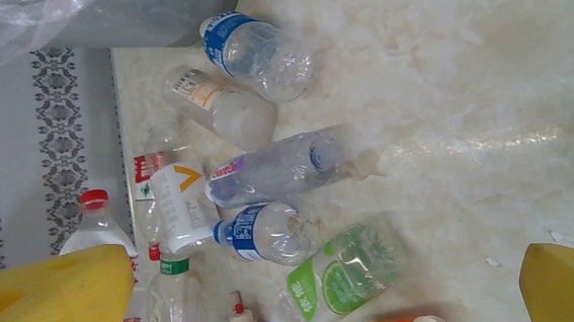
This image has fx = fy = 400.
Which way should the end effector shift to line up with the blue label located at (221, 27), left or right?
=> left
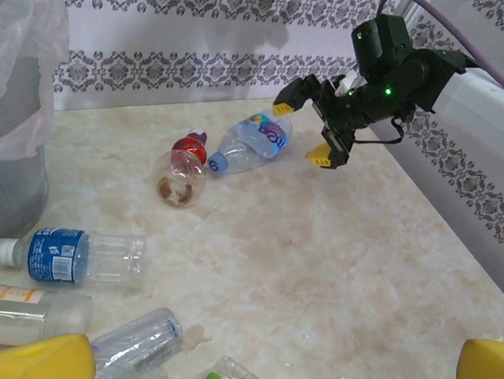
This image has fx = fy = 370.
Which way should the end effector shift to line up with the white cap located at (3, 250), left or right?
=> left
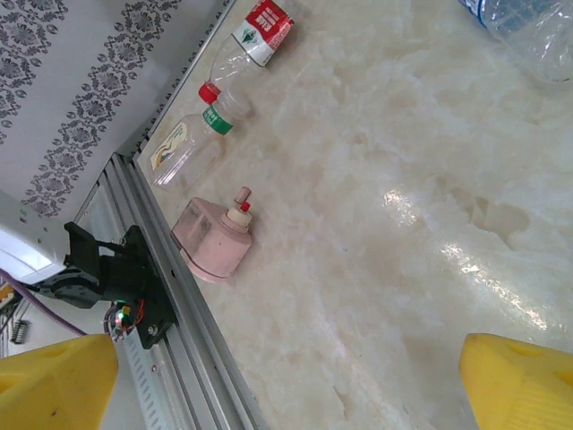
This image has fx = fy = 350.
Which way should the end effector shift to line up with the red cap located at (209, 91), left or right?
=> left
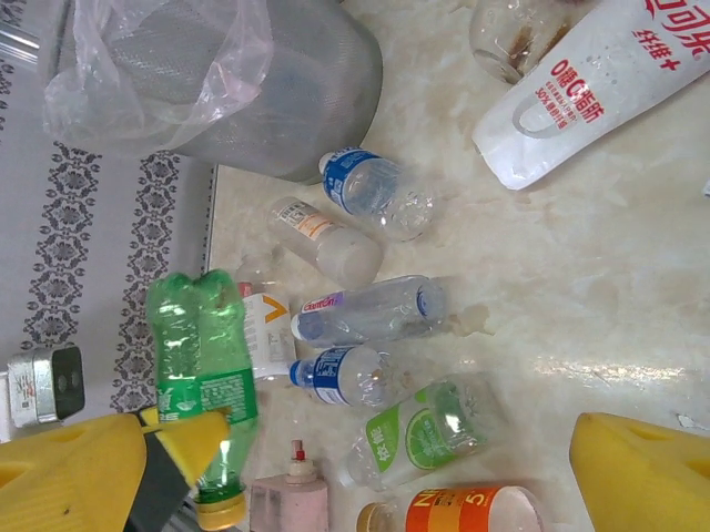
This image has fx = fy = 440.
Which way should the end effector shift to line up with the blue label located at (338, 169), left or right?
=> left
